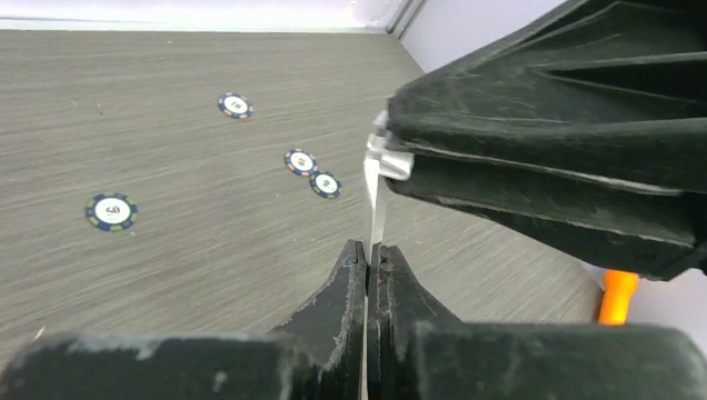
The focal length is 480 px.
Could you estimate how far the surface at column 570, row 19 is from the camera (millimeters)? 111 millimeters, roughly.
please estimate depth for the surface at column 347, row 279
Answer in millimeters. It's 112 millimeters away.
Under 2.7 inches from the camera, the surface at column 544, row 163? No
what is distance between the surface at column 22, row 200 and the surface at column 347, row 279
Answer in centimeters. 40.2 centimeters or so.
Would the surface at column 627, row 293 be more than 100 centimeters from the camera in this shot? No
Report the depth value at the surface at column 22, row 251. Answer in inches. The surface at column 22, row 251 sits about 15.2 inches away.
